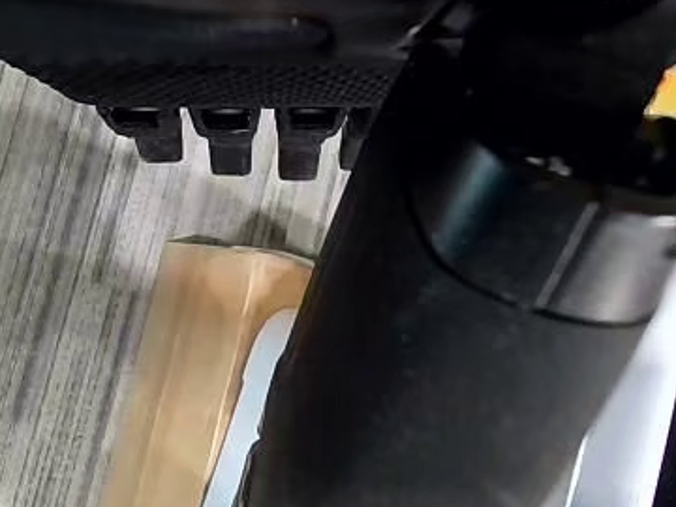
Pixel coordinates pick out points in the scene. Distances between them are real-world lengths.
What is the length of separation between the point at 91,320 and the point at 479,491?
1.828 feet

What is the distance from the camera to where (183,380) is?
0.527 metres

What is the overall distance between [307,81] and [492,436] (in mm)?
57

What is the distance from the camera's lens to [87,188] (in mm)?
552

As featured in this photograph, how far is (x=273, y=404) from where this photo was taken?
0.091m

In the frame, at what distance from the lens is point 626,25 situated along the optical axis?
0.060 m

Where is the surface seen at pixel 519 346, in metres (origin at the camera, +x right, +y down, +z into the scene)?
(0.021, 0.011, 0.071)

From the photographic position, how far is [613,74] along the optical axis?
0.208 feet

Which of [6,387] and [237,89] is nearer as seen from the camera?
[237,89]

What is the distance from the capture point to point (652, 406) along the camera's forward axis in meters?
0.256

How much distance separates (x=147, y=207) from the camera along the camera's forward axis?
0.593 metres

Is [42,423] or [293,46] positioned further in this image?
[42,423]

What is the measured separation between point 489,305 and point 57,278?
21.97 inches

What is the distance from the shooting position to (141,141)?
0.577ft

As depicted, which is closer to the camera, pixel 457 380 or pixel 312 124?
pixel 457 380

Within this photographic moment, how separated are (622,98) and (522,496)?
52 mm

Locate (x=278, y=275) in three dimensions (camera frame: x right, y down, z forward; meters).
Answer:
(-0.052, 0.018, 0.490)
